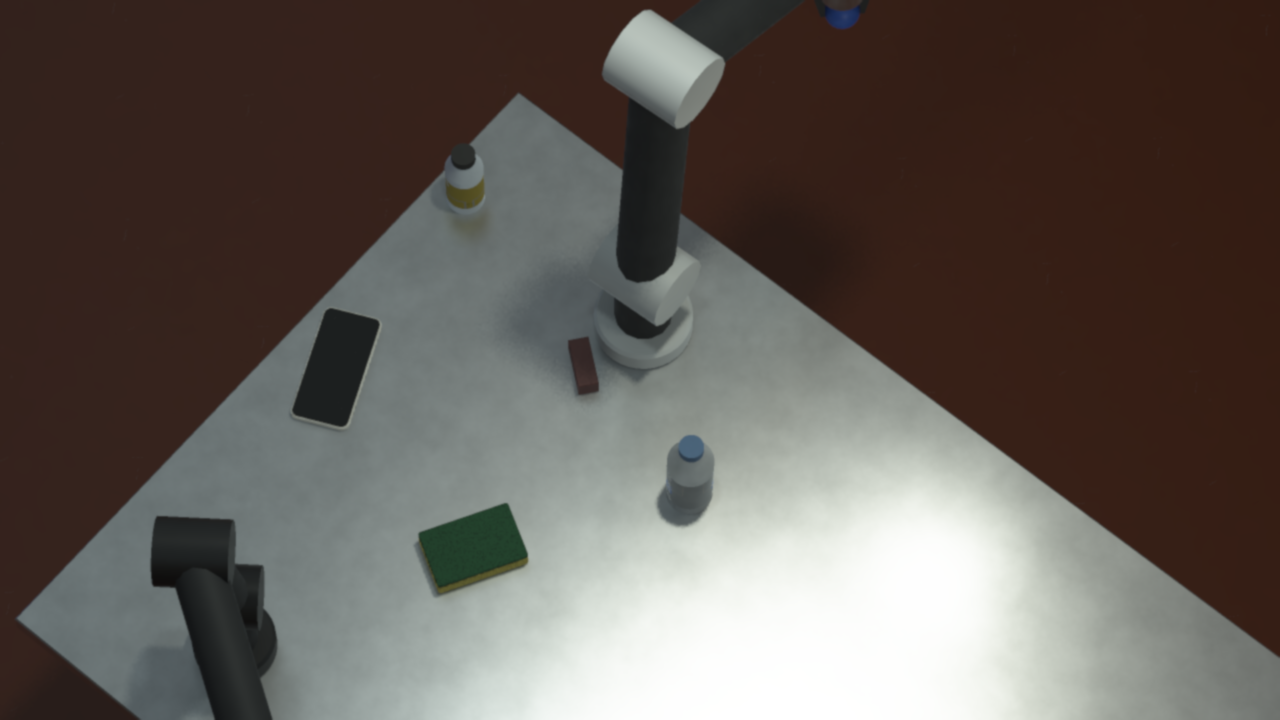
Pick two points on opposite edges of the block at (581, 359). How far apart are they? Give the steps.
True size ~ 7.0 cm
Opposite edges: (577, 338), (589, 392)
Size in pixels = sqrt((589 - 577)**2 + (392 - 338)**2) = 55 px
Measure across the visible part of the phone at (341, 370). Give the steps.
True size ~ 7.4 cm
Opposite edges: (307, 359), (364, 378)
Size in pixels = sqrt((364 - 307)**2 + (378 - 359)**2) = 60 px
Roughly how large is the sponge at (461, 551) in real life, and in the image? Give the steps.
True size ~ 11.6 cm
Opposite edges: (427, 563), (519, 532)
Size in pixels = sqrt((519 - 427)**2 + (563 - 532)**2) = 97 px
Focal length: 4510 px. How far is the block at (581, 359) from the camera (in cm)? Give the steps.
Distance from the camera = focal length * true size / size in pixels = 4510 * 7.0 / 55 = 574.0 cm
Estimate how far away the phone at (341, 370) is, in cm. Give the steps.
Distance from the camera = focal length * true size / size in pixels = 4510 * 7.4 / 60 = 556.2 cm
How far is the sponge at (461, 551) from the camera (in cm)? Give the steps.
Distance from the camera = focal length * true size / size in pixels = 4510 * 11.6 / 97 = 539.3 cm
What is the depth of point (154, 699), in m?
5.298
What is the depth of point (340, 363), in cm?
547.4
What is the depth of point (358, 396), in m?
5.457
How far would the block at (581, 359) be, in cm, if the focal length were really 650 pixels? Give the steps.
Distance from the camera = focal length * true size / size in pixels = 650 * 7.0 / 55 = 82.7 cm
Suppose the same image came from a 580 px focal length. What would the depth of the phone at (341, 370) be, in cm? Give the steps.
Distance from the camera = focal length * true size / size in pixels = 580 * 7.4 / 60 = 71.5 cm
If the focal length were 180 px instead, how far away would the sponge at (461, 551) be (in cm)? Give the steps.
Distance from the camera = focal length * true size / size in pixels = 180 * 11.6 / 97 = 21.5 cm
